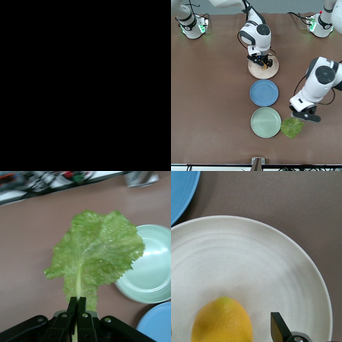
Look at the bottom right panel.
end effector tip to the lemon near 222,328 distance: 1.7 centimetres
